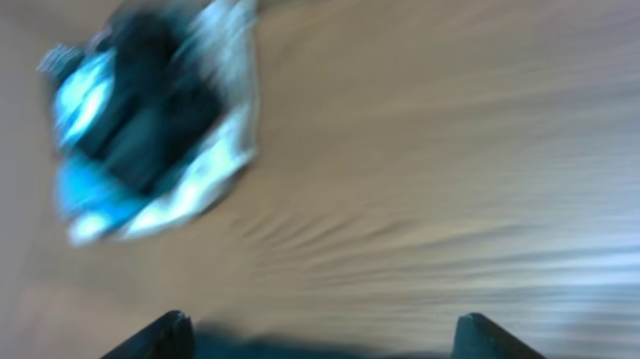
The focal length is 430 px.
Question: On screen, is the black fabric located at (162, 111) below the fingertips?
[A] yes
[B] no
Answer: [B] no

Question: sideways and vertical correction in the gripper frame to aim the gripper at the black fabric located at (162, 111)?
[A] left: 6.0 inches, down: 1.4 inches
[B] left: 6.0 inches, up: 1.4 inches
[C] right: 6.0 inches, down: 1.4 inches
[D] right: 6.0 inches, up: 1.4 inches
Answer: [A] left: 6.0 inches, down: 1.4 inches

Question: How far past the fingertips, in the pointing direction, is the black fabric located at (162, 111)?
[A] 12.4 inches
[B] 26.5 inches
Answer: [A] 12.4 inches

